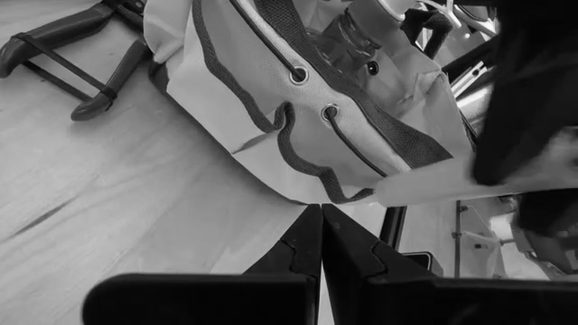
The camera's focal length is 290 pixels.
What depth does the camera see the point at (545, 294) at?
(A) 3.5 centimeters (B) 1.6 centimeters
A
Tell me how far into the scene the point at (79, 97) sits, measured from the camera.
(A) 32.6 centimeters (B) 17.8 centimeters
B
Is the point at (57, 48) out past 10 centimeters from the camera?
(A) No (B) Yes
B
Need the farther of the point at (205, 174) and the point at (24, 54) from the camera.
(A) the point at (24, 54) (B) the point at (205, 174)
B
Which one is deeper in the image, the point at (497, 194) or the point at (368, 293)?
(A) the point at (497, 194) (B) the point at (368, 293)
A
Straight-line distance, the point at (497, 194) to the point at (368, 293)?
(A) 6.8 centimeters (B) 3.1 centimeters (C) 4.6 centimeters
A
